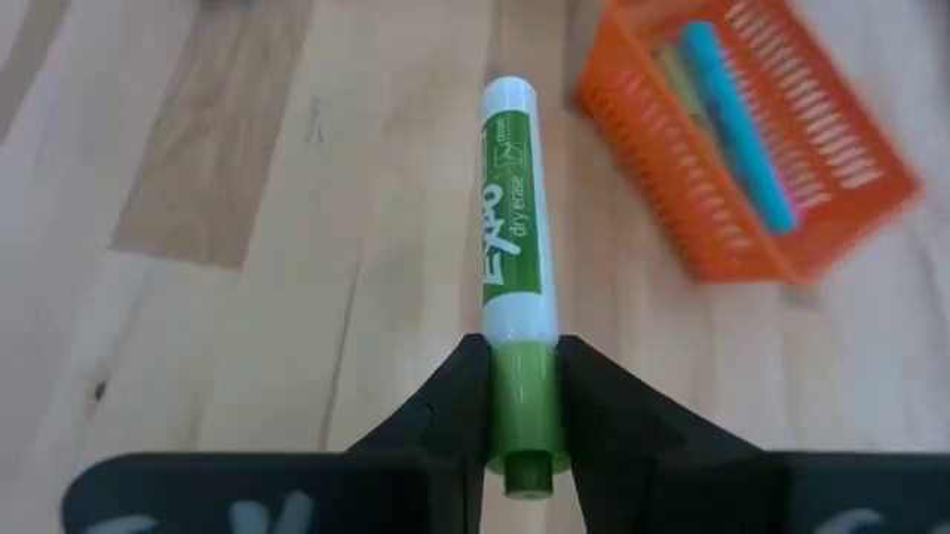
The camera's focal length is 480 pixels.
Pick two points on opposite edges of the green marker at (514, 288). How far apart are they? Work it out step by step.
Actual size: about 1.6 cm
Edge pixels: (483, 289), (554, 287)
Apparent size = sqrt((554 - 483)^2 + (289 - 287)^2) = 71 px
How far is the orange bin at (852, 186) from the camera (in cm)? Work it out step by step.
Actual size: about 11.5 cm
Edge pixels: (641, 192), (827, 59)
Apparent size = sqrt((827 - 641)^2 + (192 - 59)^2) = 229 px
Distance from the camera = focal length * actual size / apparent size = 480 * 11.5 / 229 = 24.1 cm
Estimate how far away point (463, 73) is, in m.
0.24
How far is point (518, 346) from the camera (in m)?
0.10
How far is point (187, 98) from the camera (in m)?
0.20
